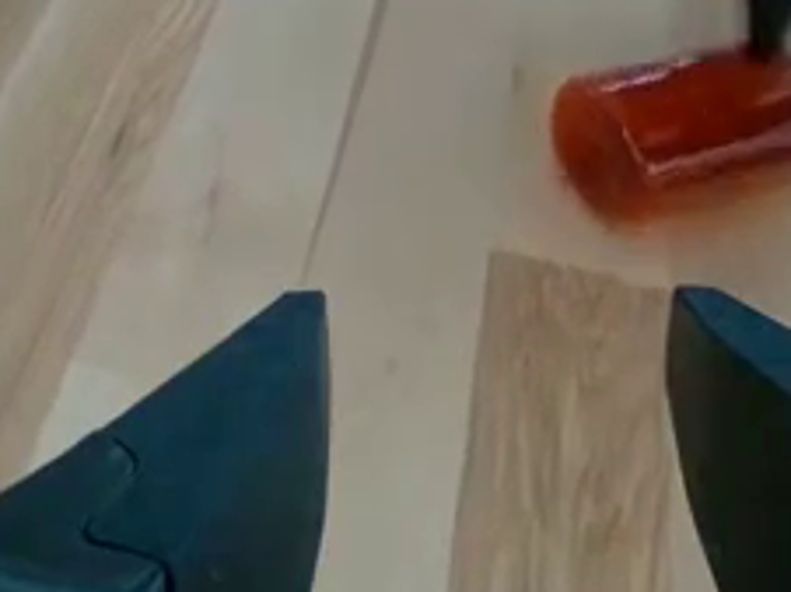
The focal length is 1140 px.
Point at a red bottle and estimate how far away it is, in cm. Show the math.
Location: (712, 124)
Edge pixels: (710, 49), (737, 186)
Span in the image = sqrt((737 - 710)**2 + (186 - 49)**2) = 140 px
Physical span ~ 3.9 cm
Distance = focal length * physical span / span in the image = 1140 * 3.9 / 140 = 31.8 cm
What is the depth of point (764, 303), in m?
0.29
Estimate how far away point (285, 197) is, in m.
0.29
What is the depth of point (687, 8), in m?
0.37
